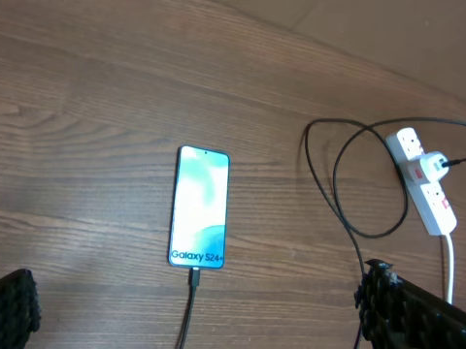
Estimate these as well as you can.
### Suppose a robot labels objects in order along a horizontal pass, and the phone gets a later label than the socket. Did it start at the right or left?
right

### Moving sideways, through which edge could the socket leave the frame only after the longer trip: left or right?
left

